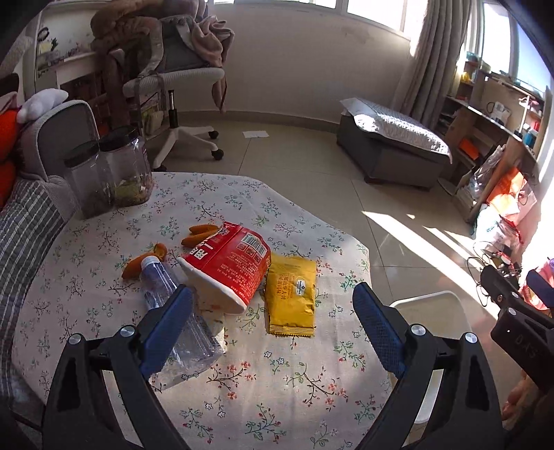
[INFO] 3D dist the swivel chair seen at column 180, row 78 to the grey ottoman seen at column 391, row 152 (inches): 42
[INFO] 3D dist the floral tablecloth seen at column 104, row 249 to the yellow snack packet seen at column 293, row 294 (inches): 14
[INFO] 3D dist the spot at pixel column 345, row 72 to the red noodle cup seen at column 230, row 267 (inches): 68
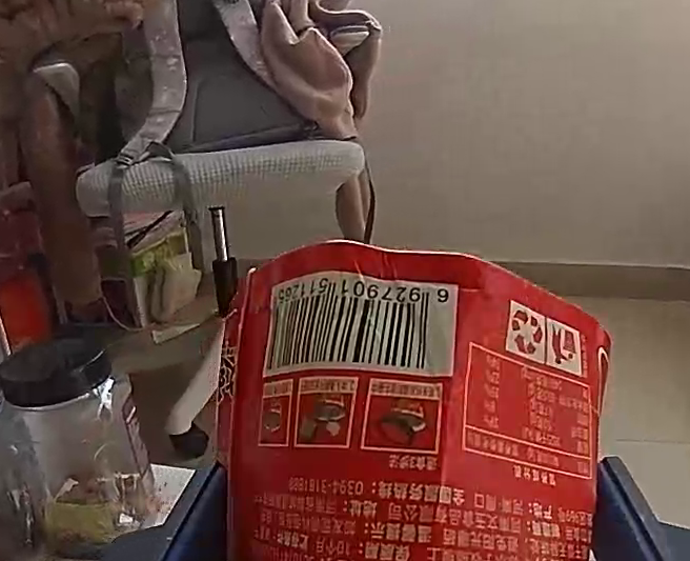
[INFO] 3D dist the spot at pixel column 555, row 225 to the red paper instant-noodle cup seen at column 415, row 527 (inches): 68
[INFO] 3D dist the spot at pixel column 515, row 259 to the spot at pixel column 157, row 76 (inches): 44
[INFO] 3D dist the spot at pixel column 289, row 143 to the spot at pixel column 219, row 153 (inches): 5
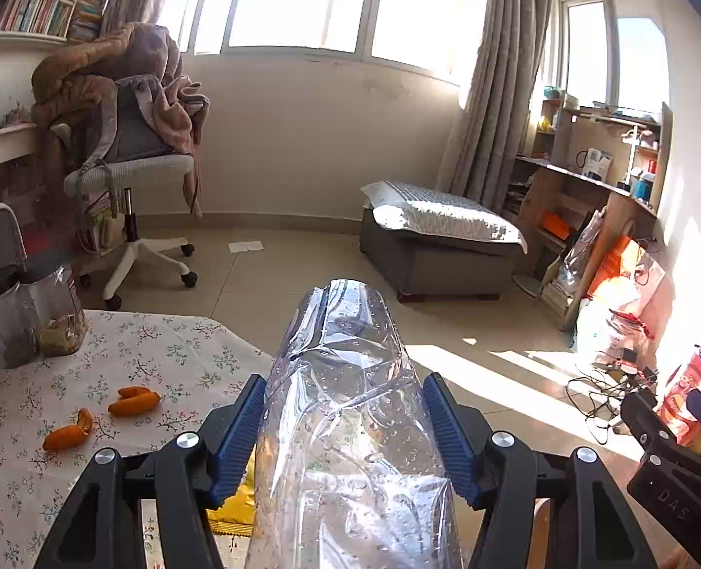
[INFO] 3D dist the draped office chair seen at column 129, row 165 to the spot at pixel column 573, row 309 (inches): 71
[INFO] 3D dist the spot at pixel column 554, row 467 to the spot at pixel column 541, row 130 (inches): 87
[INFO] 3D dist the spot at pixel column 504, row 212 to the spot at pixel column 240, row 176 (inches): 61
